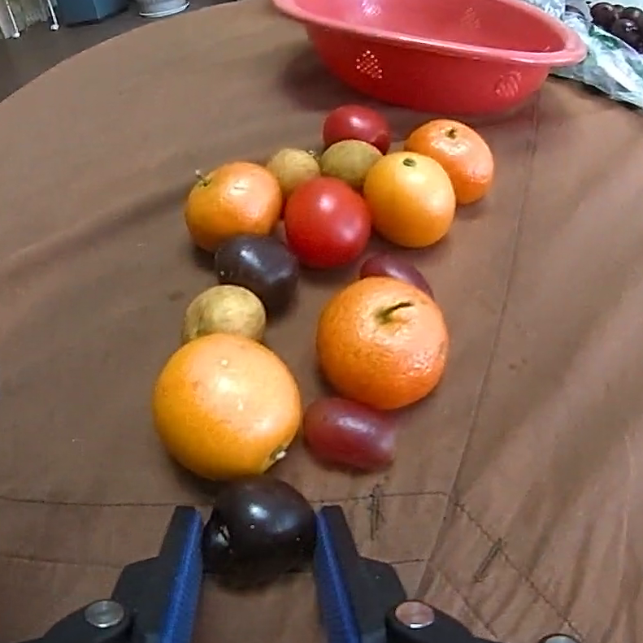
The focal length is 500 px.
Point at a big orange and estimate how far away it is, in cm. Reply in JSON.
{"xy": [383, 335], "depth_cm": 13.0}
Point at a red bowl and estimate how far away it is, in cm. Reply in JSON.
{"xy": [432, 45], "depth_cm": 17.7}
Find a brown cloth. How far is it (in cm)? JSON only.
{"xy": [640, 463], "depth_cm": 12.7}
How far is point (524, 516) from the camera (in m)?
0.125
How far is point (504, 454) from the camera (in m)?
0.136
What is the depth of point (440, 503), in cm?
13.0
